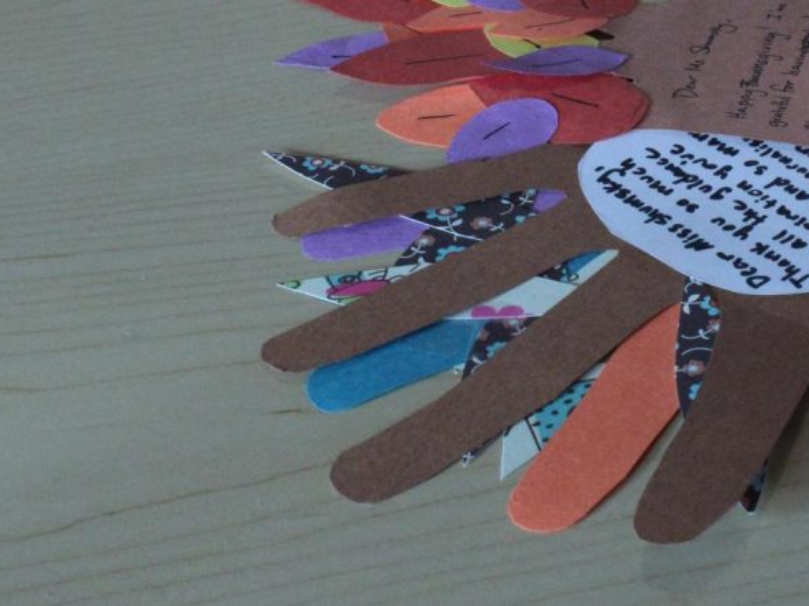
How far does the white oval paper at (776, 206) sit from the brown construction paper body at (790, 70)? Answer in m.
Estimated: 0.07 m.

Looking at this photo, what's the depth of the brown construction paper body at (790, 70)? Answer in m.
0.65 m, roughly.

